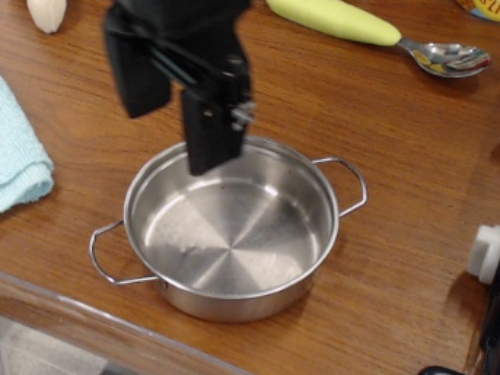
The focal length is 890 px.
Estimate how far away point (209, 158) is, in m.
0.38
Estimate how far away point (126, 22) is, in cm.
40.4
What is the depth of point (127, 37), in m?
0.40
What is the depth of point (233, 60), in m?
0.34
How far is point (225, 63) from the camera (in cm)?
34.3
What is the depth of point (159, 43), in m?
0.39
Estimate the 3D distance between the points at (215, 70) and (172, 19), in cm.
2.7
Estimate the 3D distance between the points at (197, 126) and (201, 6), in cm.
4.9
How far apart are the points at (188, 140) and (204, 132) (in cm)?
1.6
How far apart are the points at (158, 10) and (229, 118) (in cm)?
5.2
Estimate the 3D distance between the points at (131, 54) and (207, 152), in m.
0.07
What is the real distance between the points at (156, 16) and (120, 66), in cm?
5.5
